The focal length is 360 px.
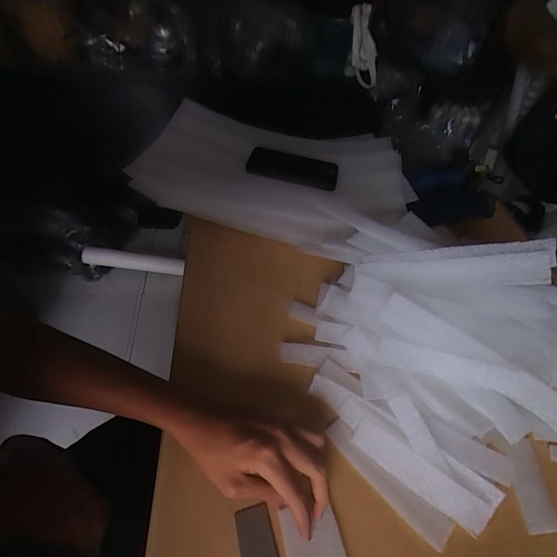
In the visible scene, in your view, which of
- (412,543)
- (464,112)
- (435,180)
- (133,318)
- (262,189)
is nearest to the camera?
(412,543)

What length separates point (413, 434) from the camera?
34.6cm

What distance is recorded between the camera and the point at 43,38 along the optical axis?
1004mm

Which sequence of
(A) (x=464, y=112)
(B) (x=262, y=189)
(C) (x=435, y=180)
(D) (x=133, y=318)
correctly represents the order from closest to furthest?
(B) (x=262, y=189) < (C) (x=435, y=180) < (A) (x=464, y=112) < (D) (x=133, y=318)

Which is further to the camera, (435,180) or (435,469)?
(435,180)

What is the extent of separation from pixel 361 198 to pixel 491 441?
1.252 ft

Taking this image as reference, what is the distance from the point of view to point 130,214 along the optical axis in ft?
5.228

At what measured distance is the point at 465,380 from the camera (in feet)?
1.175

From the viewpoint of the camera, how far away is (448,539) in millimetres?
317

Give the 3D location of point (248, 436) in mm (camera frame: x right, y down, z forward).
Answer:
(-26, 138, 314)

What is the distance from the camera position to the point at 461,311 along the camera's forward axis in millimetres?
376

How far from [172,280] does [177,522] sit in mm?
1159

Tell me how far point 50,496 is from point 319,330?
329mm

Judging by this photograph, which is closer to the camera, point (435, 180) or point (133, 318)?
point (435, 180)

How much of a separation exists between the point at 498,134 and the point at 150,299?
1.369 m

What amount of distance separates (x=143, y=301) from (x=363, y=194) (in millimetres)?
1107

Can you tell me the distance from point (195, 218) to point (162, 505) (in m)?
0.355

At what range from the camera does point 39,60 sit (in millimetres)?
1060

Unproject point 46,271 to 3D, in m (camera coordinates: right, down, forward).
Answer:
(-0.897, -0.029, 1.389)

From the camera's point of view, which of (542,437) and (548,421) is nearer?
(548,421)

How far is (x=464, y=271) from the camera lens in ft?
1.290

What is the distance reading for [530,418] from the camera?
0.341 meters

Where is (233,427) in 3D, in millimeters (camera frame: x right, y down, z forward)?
(-40, 134, 322)
